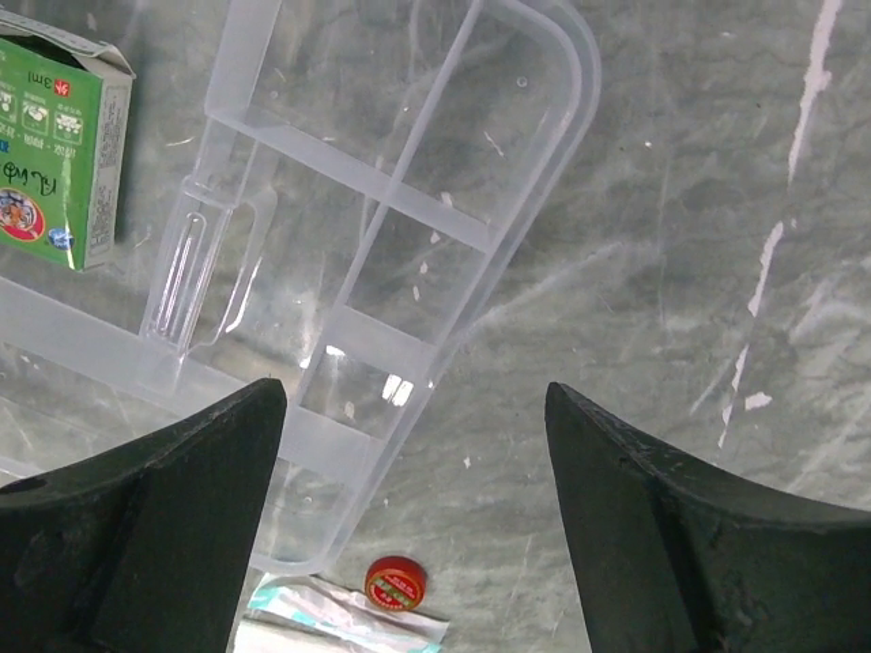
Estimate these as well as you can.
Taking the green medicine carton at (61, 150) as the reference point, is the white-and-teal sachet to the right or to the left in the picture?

Right.

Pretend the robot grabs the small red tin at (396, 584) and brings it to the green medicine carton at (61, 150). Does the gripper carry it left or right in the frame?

Left.

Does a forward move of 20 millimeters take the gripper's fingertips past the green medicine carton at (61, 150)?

No.

